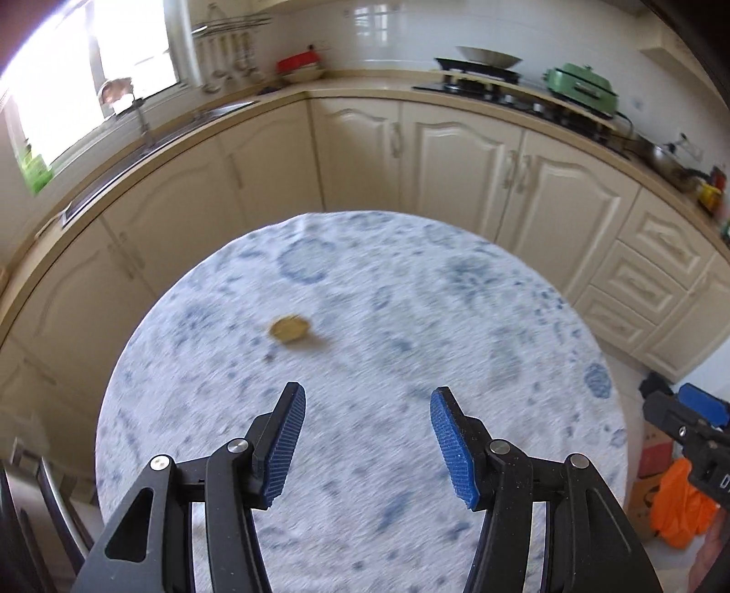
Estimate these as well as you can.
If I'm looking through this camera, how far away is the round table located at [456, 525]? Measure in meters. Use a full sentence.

The distance between the lens and the round table located at [456, 525] is 0.168 m.

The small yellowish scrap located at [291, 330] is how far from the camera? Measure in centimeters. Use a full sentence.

The distance between the lens and the small yellowish scrap located at [291, 330] is 27.2 cm.

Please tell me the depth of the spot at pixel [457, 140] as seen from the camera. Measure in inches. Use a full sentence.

Looking through the camera, the spot at pixel [457, 140] is about 30.6 in away.

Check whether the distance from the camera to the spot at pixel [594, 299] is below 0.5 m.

No

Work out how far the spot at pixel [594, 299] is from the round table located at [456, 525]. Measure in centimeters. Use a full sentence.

As the crow flies, the spot at pixel [594, 299] to the round table located at [456, 525] is 118.0 cm.

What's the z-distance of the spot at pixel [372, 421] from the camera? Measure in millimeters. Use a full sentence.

The depth of the spot at pixel [372, 421] is 221 mm.

